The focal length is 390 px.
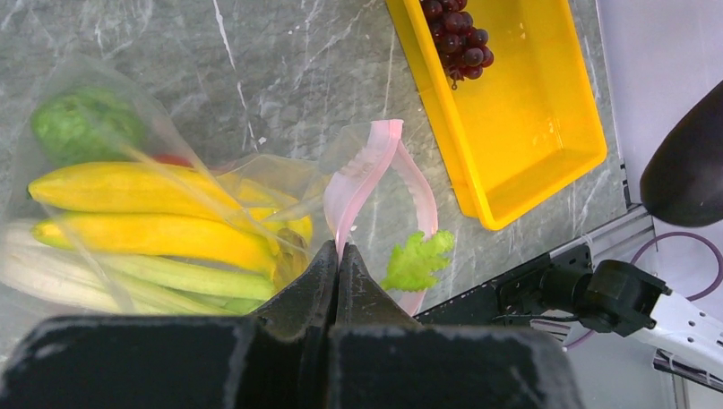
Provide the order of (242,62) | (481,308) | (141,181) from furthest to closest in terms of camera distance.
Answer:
1. (481,308)
2. (242,62)
3. (141,181)

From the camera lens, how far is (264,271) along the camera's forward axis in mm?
331

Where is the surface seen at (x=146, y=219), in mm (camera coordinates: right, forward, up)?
(-172, 307, -12)

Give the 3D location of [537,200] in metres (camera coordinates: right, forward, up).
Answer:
(0.227, 0.496, 0.006)

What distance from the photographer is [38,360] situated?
0.032 meters

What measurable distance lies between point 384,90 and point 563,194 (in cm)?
34.5

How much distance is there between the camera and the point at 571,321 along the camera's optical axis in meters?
0.600

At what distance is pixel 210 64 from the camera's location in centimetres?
38.3

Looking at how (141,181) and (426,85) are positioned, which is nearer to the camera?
(141,181)

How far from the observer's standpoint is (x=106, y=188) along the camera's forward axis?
0.989 ft

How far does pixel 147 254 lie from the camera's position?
0.311 m

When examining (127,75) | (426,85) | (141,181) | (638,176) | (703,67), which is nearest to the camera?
(141,181)

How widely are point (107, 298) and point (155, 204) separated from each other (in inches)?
3.41

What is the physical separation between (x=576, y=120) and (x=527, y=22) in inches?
6.17

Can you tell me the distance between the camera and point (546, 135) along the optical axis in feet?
1.913

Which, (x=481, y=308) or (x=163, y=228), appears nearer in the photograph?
(x=163, y=228)

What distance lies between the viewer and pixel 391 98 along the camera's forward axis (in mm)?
471

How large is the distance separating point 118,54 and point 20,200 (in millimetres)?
152

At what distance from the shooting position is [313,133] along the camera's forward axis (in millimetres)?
430

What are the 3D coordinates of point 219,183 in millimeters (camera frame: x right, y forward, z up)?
(-127, 346, 19)

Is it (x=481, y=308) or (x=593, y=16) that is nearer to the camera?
(x=481, y=308)

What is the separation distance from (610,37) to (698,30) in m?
0.126

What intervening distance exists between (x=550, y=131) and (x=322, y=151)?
1.207 feet
